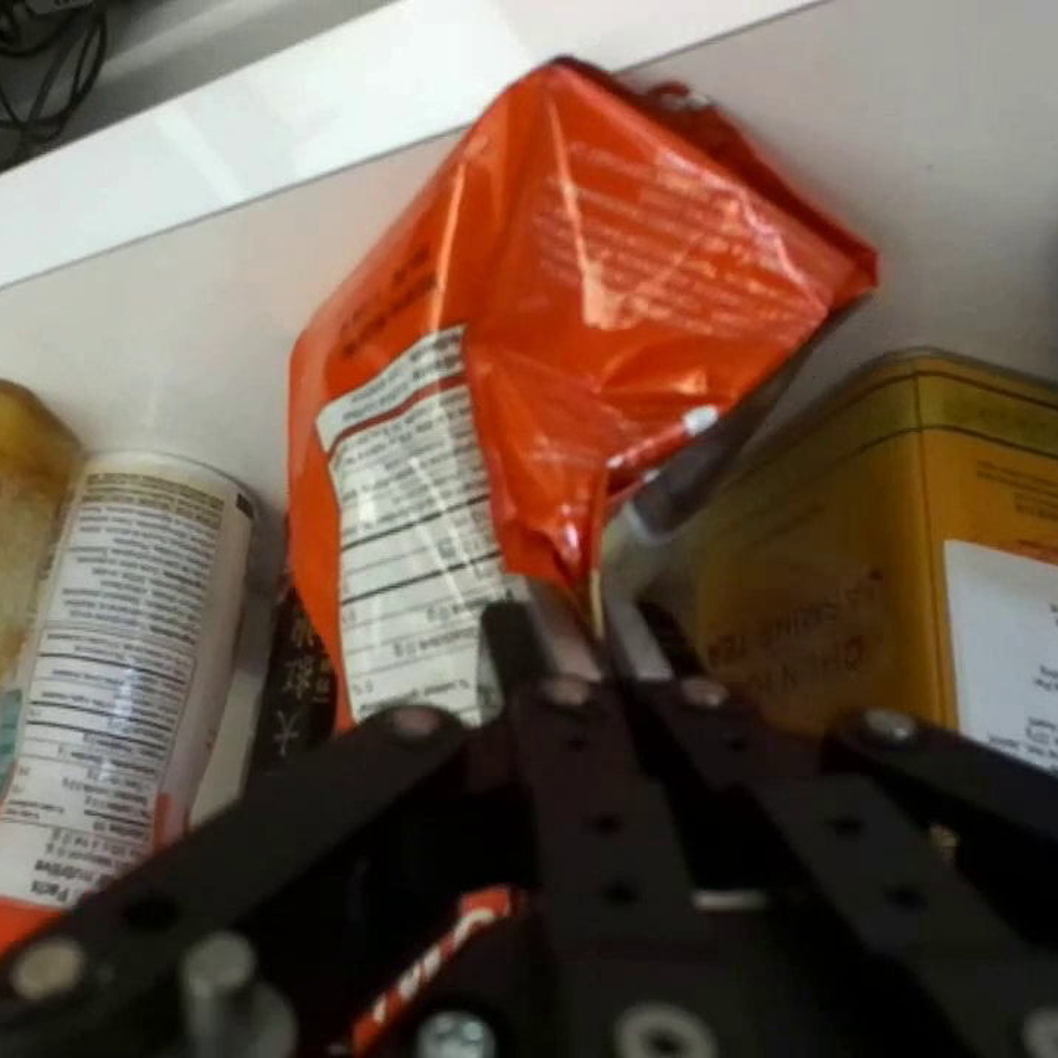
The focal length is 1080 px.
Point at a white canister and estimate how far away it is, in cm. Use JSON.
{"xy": [110, 661], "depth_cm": 27.7}
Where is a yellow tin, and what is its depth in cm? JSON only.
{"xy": [1029, 498], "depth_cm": 20.1}
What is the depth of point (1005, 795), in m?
0.110
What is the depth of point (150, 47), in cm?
68.1
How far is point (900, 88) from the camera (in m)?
0.157
